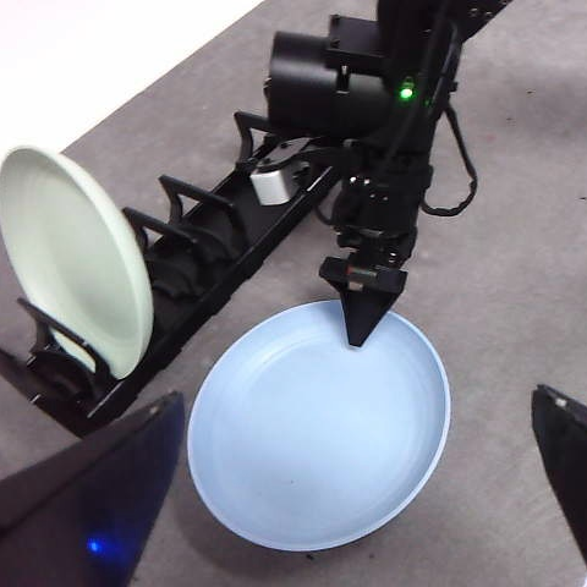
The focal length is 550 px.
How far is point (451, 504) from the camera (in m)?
0.375
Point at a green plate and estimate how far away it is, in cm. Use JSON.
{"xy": [75, 269], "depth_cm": 48.7}
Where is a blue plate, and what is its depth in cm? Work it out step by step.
Location: (319, 428)
Edge pixels: (290, 550), (342, 319)
Size in the image = √((342 − 290)² + (550 − 319)²) = 237 px
Real size ≈ 18.4 cm
Depth = focal length × real size ÷ size in the image = 550 × 18.4 ÷ 237 = 42.7 cm
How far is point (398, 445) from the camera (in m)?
0.403
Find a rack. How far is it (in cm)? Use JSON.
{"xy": [191, 262], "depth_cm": 53.7}
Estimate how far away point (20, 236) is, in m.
0.496
